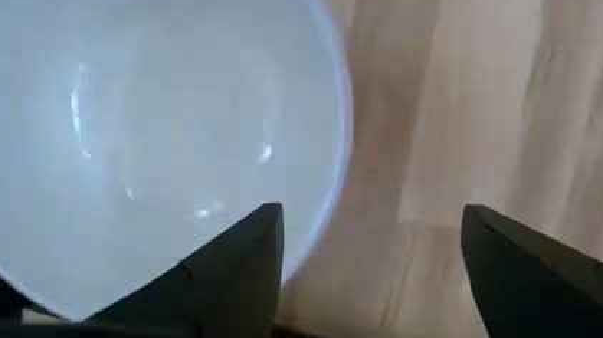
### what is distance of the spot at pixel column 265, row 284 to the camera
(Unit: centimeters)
8.8 cm.

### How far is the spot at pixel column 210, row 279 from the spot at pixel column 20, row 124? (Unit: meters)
0.235 m.

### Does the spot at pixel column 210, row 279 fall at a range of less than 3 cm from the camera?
No.

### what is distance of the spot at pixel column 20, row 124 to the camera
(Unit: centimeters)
25.7 cm.

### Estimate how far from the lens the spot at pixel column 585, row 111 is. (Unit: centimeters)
22.6 cm.

